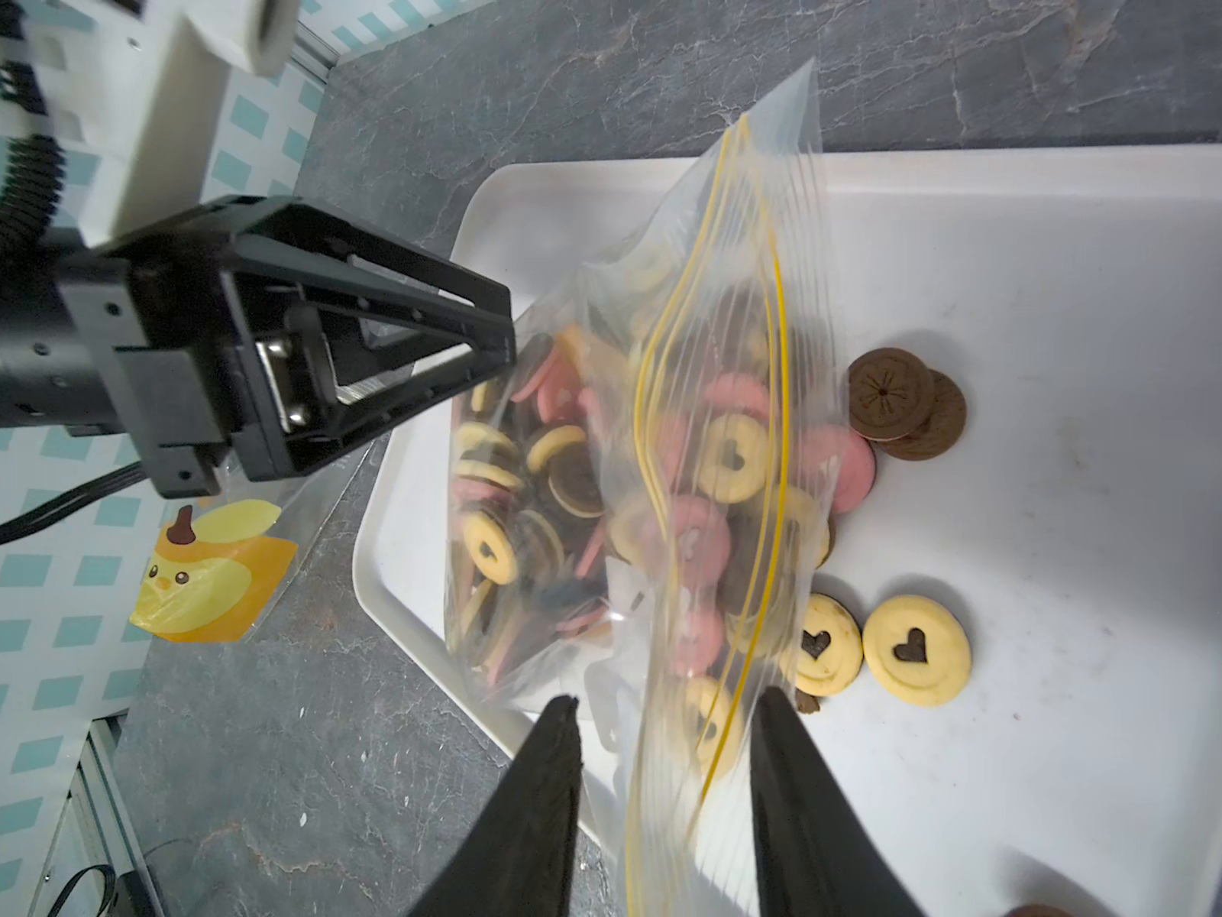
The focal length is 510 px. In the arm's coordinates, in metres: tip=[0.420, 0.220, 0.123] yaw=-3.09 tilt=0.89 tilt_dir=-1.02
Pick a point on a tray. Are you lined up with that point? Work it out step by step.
Tray: pixel (1110, 529)
Going straight down, the gripper lands at: (661, 736)
Error right in the picture ~ 0.089 m
Error up in the picture ~ 0.042 m
Picture right, in the arm's axes = (cos(yaw), sin(yaw)) = (cos(-3.09), sin(-3.09)) = (-0.999, -0.052)
Picture up, in the arm's axes = (-sin(yaw), cos(yaw)) = (0.052, -0.999)
Move = error right * picture right + error up * picture up = 0.089 * (-0.999, -0.052) + 0.042 * (0.052, -0.999) = (-0.087, -0.047) m
Goal = tip + move = (0.420, 0.220) + (-0.087, -0.047) = (0.333, 0.173) m
Length of the move = sqrt((-0.087)**2 + (-0.047)**2) = 0.099 m
Lined up (within 0.02 m)? 0.099 >= 0.02, so no
